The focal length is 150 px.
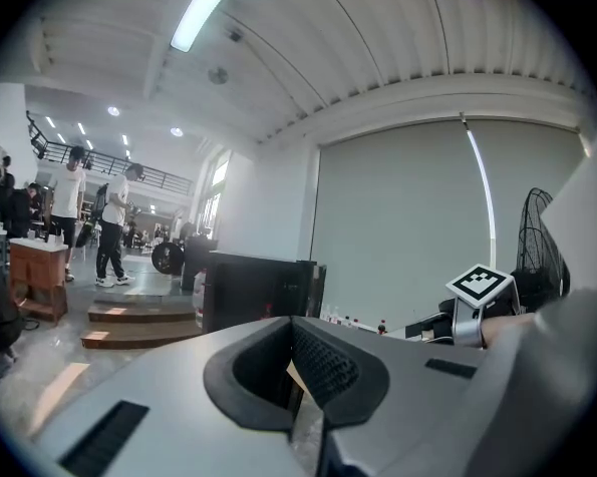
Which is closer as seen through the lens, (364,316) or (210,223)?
(364,316)

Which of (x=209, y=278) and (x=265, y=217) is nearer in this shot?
(x=209, y=278)

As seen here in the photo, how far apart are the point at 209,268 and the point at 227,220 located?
302.0cm

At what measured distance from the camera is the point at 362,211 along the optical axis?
5.343ft

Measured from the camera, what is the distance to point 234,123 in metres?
2.179

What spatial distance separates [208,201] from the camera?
4.267m

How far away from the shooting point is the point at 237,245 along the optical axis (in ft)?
8.883

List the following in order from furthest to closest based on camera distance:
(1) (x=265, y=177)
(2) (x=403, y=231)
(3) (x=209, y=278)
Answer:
(1) (x=265, y=177), (2) (x=403, y=231), (3) (x=209, y=278)

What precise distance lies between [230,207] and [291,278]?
3.076 meters

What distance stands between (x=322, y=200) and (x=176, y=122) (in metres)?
2.537

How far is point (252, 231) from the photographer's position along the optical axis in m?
2.470

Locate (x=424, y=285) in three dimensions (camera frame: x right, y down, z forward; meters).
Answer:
(1.133, 0.406, 1.104)

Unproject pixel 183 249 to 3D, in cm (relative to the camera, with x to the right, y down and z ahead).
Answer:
(-197.8, 16.9, 220.9)

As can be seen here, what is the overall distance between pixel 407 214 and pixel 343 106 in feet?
5.331

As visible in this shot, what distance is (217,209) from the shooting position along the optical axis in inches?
145.01

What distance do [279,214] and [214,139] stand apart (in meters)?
1.757

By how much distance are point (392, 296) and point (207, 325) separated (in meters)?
1.492

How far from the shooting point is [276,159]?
246.2 cm

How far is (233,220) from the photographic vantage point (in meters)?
2.980

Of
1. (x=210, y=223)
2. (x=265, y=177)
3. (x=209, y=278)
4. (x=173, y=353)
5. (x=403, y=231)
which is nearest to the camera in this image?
(x=173, y=353)

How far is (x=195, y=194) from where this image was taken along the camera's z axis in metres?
4.079

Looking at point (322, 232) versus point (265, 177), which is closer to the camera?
point (322, 232)

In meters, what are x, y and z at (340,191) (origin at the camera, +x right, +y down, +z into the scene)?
(0.535, -0.593, 1.855)
